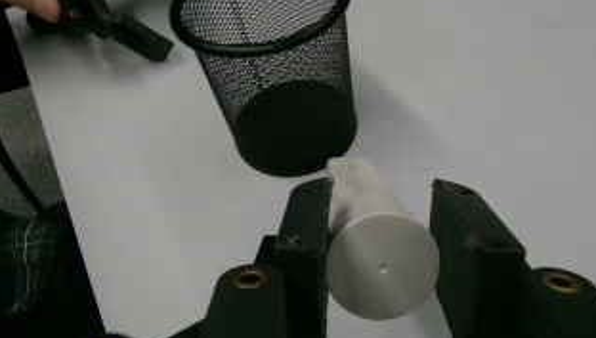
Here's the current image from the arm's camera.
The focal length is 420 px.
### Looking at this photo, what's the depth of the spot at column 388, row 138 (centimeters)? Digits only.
26.8

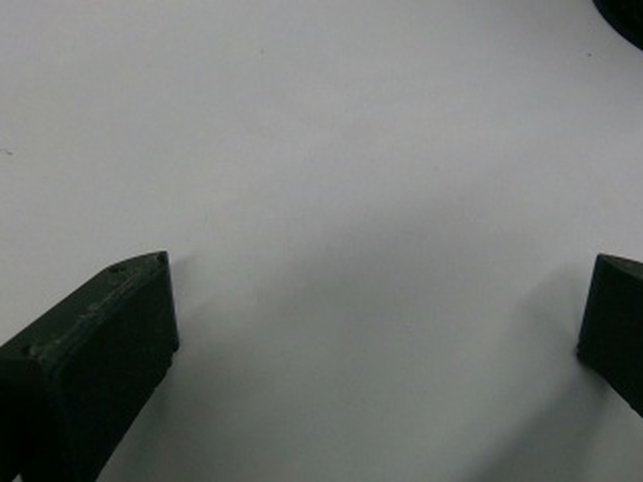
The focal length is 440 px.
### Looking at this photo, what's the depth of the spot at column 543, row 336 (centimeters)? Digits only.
10.1

